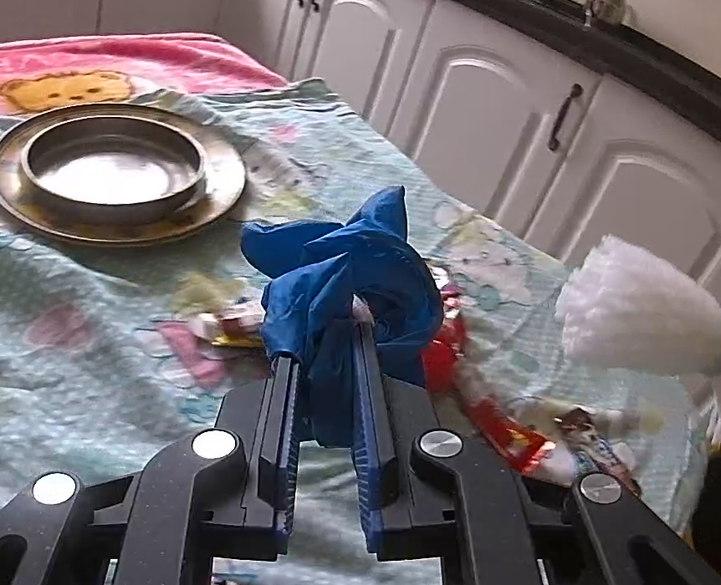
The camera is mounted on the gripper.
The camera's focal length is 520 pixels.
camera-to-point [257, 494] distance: 3 inches
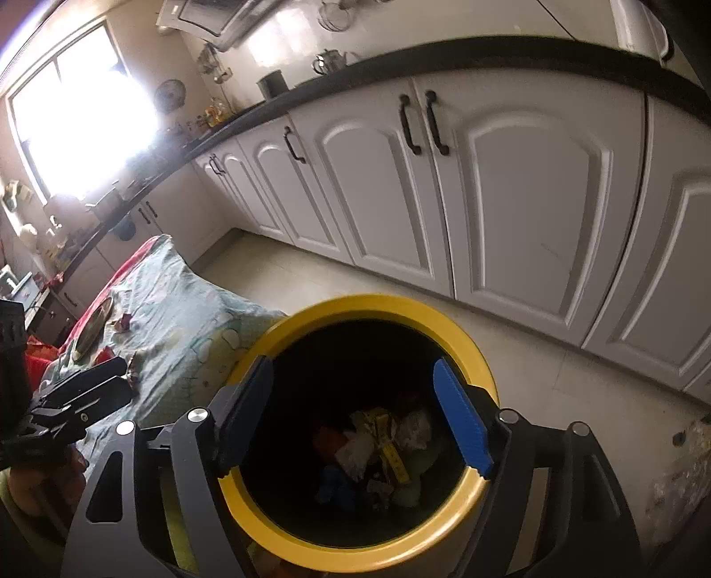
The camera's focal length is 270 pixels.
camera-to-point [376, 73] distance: 15 inches
